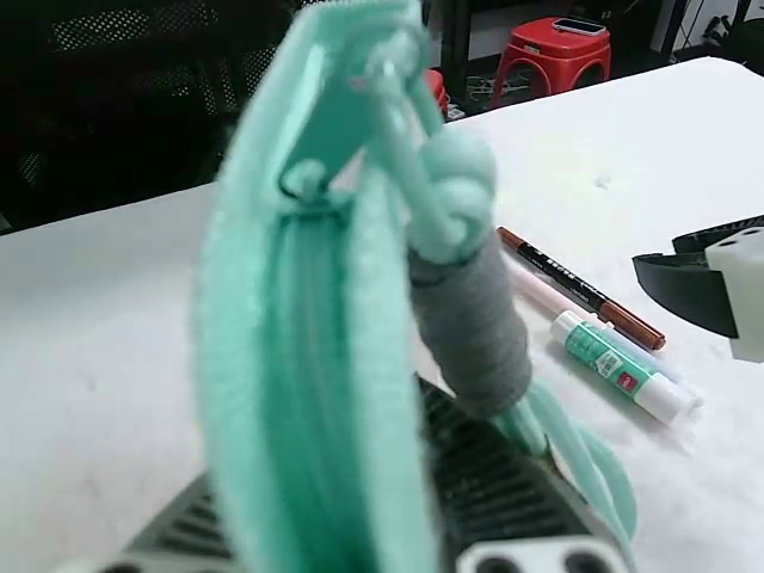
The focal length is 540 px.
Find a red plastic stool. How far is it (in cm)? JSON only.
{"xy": [558, 54], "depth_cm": 173.0}
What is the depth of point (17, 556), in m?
0.26
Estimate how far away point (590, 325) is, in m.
0.34
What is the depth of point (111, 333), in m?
0.37
